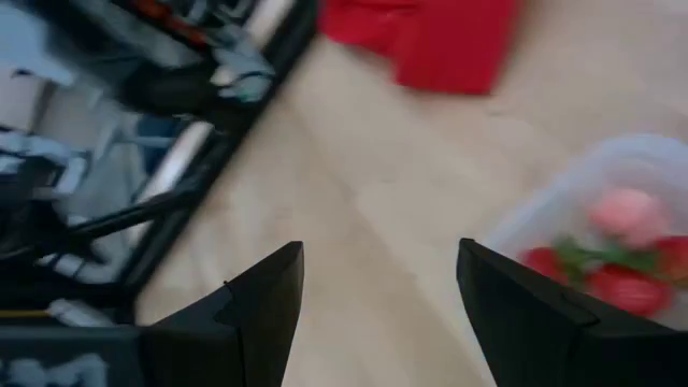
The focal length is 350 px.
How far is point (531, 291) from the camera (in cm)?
6.9
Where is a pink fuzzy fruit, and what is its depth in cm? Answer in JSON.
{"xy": [627, 214], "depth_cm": 17.4}
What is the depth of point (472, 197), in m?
0.253
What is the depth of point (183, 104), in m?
0.395
